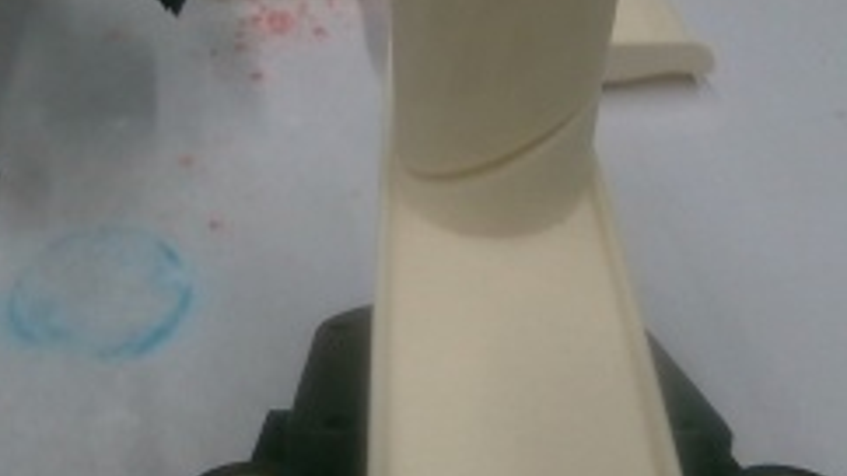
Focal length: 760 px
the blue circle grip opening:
47 mm
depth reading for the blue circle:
200 mm
